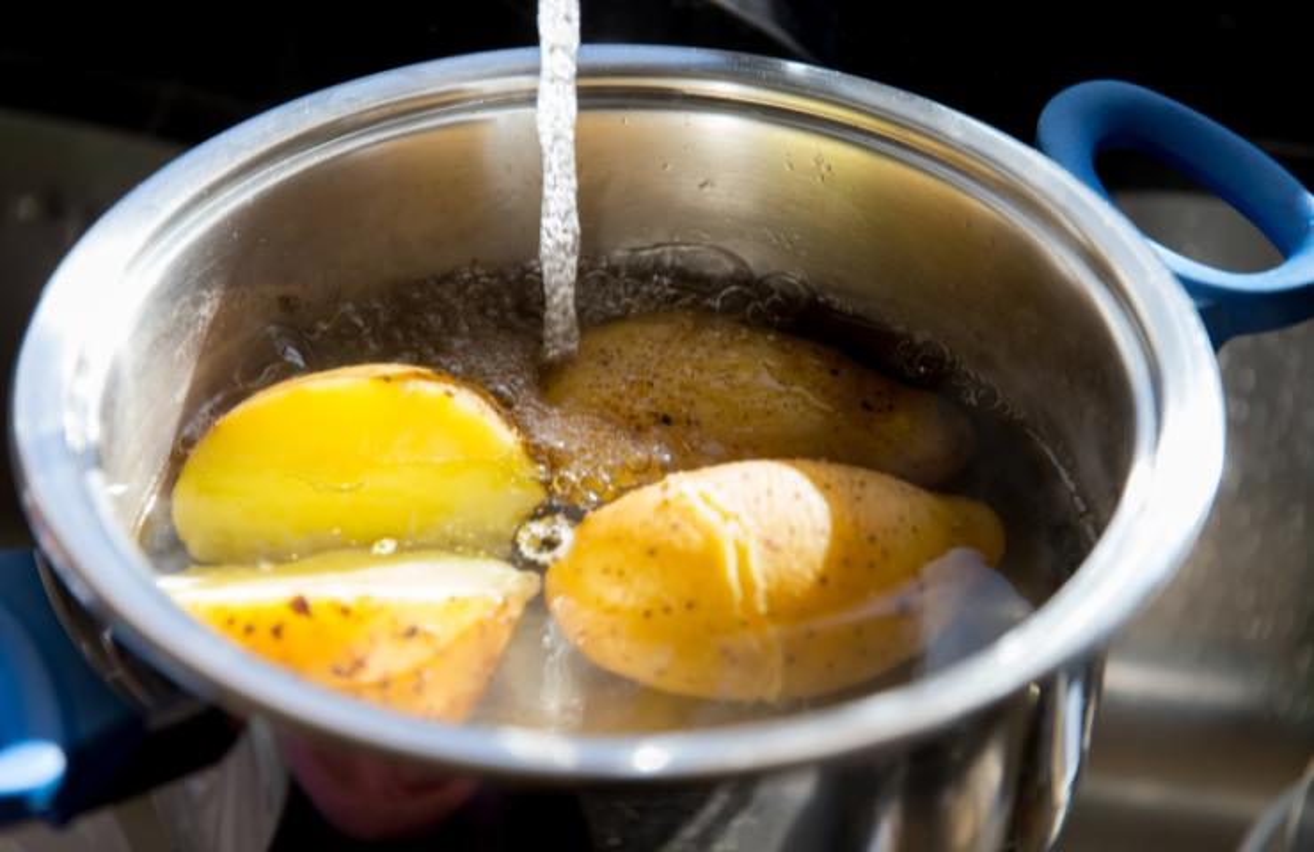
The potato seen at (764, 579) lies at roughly 42 cm from the camera.
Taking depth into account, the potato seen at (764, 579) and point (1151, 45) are 27 cm apart.
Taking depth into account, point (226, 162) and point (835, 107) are 13 cm apart.
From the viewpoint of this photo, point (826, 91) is 48 cm away.
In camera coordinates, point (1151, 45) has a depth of 62 cm.
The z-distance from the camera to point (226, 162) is 46 cm.
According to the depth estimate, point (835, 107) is 48 cm from the camera.
